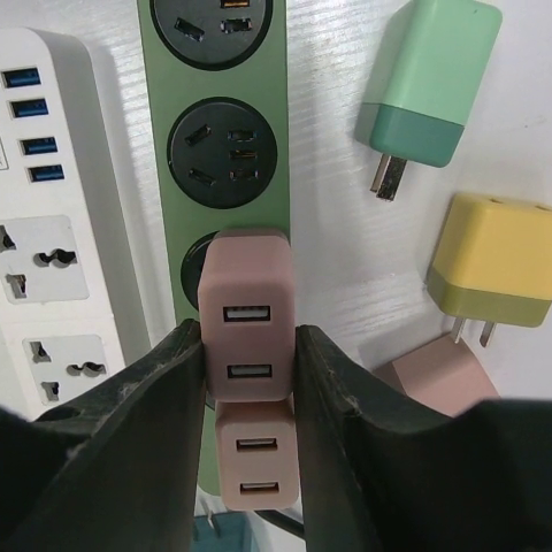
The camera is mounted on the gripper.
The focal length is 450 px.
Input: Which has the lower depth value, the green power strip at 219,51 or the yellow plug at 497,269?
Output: green power strip
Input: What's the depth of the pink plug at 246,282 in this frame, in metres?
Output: 0.120
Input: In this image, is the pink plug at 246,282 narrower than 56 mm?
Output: yes
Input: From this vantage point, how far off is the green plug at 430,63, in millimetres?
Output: 127
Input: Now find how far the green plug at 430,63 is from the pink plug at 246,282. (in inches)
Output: 3.2
